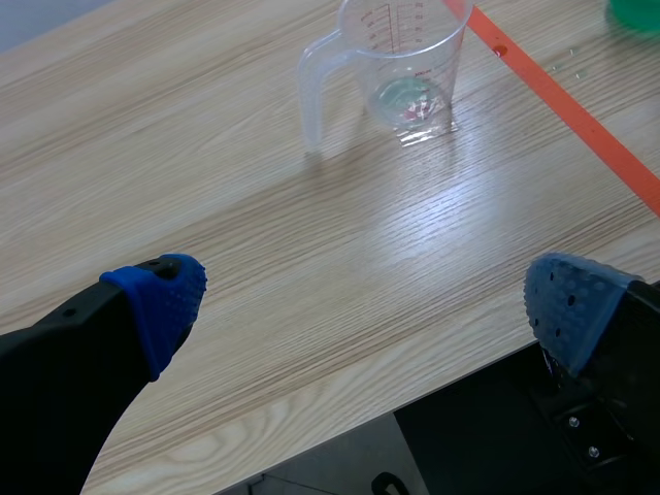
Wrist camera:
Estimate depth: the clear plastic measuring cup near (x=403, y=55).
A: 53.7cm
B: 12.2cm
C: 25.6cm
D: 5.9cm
C
